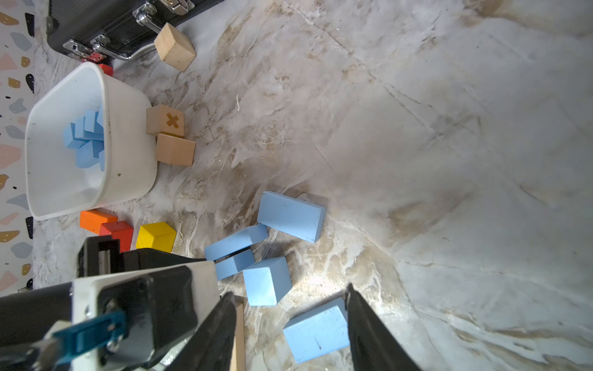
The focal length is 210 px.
Query: Should an alarm that triggers when the yellow cube @ (157, 235) is left of the gripper in the camera view stay silent?
Result: no
Query: Should someone push the yellow cube @ (157, 235) rightward, as the camera sees it, to bring it within the gripper's reach?
Result: yes
